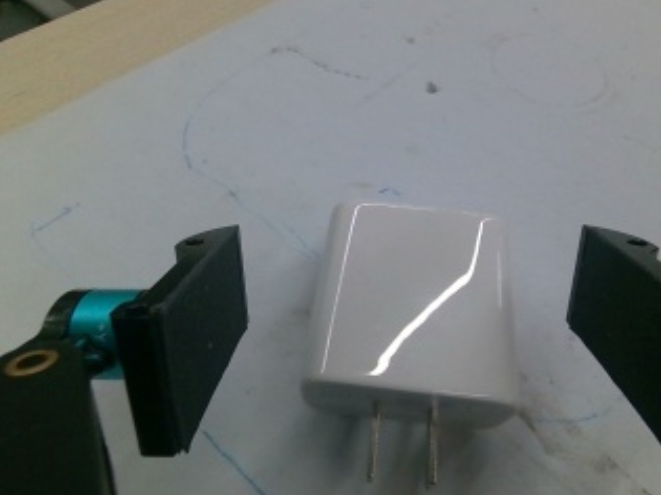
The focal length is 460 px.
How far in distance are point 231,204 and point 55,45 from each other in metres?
0.134

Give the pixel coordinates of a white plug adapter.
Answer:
(414, 311)

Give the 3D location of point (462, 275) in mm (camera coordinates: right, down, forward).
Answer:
(32, 7, 107)

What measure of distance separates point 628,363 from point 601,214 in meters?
0.081

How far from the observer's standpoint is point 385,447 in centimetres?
10.5

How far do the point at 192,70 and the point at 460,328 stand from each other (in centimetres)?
15.0

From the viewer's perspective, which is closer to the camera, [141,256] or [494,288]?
[494,288]

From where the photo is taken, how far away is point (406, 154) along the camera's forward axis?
158 mm

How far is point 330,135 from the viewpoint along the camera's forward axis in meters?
0.164

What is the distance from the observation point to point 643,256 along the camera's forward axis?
0.253 ft

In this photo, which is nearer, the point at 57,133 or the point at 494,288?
the point at 494,288

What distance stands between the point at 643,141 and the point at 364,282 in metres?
0.133

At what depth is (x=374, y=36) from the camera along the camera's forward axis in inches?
7.85

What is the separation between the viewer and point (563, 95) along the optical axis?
0.178 m

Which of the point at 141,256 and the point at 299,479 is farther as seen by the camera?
the point at 141,256

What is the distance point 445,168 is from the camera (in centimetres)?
15.4

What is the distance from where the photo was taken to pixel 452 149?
0.523ft

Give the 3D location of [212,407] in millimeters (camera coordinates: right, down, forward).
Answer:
(-28, 39, 111)
